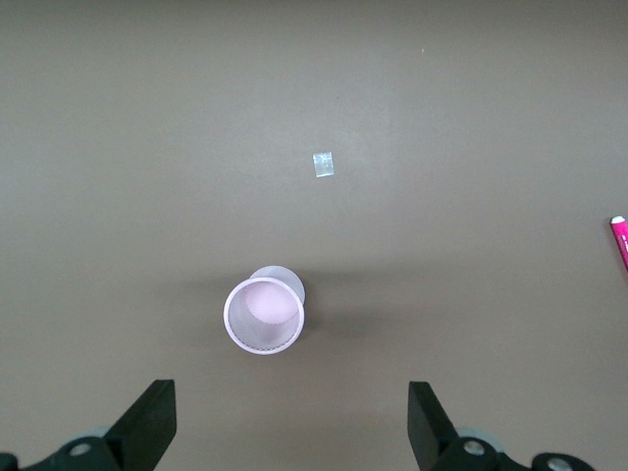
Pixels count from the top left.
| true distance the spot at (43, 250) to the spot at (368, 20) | 52.5 cm |
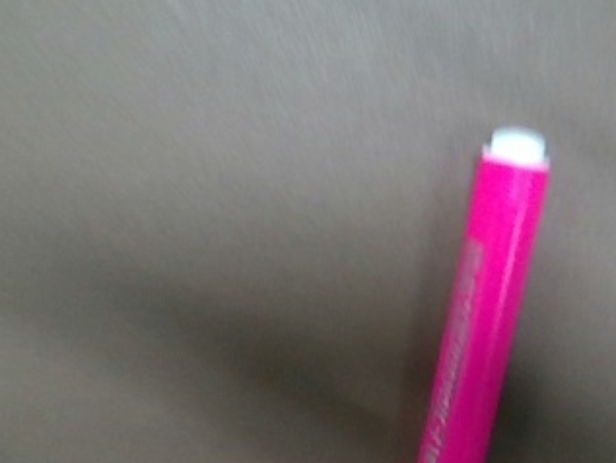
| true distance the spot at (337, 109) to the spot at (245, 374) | 6.3 cm |
